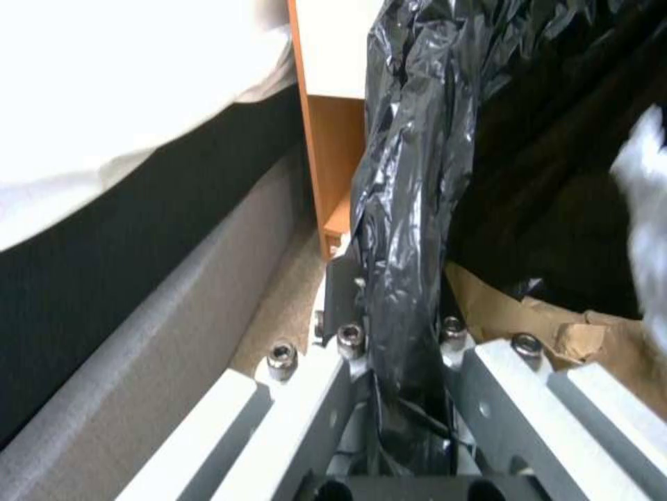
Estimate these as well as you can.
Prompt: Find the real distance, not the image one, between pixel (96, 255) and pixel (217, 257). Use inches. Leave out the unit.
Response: 6.7

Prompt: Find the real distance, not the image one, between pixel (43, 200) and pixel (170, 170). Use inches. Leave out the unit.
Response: 5.1

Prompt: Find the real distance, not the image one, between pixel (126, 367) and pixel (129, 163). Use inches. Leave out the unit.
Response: 6.9

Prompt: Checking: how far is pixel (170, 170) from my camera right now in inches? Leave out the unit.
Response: 15.5

